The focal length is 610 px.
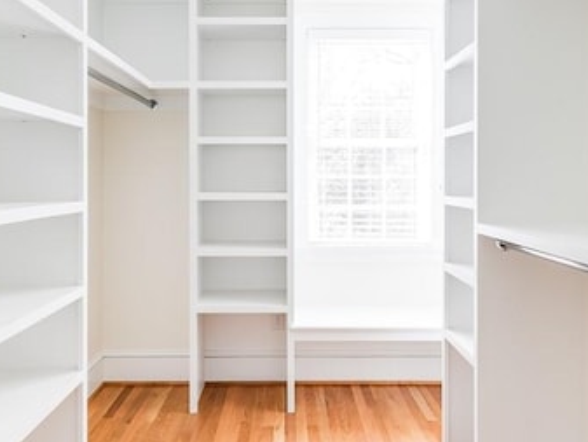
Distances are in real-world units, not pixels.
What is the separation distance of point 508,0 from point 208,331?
7.64 feet

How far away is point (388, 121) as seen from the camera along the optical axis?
3.78 meters

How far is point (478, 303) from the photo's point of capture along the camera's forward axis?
7.01 ft

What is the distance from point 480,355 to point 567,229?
22.6 inches

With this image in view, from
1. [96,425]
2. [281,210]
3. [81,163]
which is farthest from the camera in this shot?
[281,210]

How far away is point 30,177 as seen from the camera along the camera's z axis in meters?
1.92

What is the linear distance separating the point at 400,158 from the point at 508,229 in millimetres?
2029

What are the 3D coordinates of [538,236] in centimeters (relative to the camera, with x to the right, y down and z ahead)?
(63, 4, 160)

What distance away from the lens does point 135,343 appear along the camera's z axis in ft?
11.5

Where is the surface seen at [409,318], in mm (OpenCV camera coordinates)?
(626, 525, 3388)

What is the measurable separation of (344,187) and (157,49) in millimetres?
1391

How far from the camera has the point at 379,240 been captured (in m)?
3.81

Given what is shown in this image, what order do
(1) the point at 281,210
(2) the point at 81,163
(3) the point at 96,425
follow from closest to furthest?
(2) the point at 81,163
(3) the point at 96,425
(1) the point at 281,210

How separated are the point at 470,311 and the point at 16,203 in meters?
1.87

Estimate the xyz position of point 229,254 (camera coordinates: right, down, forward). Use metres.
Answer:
(-0.32, 0.16, 3.05)

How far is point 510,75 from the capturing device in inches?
81.7

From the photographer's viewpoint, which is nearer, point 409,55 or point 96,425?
point 96,425

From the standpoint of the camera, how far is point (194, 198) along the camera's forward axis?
3038mm

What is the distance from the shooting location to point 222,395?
3327mm

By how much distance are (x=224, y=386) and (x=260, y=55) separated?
73.0 inches

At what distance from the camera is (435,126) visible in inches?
148

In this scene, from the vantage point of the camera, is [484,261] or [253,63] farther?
[253,63]

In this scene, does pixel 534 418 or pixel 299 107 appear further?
pixel 299 107
